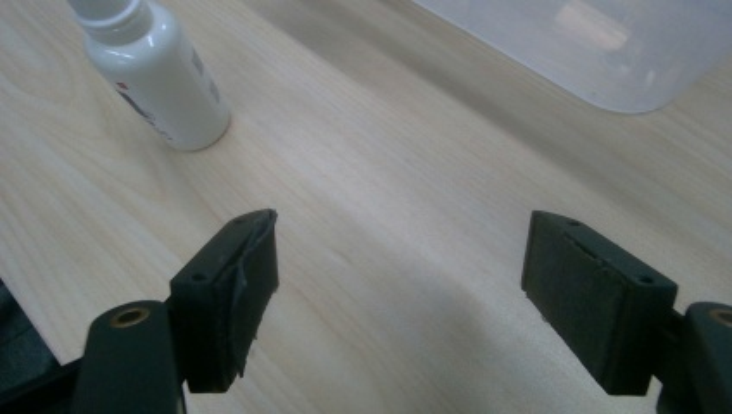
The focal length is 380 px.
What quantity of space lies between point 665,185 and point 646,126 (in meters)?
0.027

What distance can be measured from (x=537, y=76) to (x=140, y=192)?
180mm

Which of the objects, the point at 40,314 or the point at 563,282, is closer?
the point at 563,282

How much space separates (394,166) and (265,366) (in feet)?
0.294

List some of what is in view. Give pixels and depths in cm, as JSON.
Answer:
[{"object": "bottle", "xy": [159, 73], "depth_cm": 12.2}]

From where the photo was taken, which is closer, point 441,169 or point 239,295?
point 239,295

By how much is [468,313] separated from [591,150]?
0.086m

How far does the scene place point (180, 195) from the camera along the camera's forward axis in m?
0.154

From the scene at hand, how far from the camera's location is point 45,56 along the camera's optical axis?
0.185 m

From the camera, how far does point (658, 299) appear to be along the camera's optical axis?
0.064 meters

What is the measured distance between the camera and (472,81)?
0.557ft

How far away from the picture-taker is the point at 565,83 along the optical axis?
0.551ft

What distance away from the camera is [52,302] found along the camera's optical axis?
0.140m

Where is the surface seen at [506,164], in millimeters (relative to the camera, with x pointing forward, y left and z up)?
(154, -58, 17)

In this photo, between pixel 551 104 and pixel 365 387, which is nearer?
pixel 365 387

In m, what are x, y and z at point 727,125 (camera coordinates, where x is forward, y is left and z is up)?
(0.157, -0.153, 0.034)

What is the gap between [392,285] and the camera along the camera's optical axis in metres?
0.138

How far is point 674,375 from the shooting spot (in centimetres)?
6.1
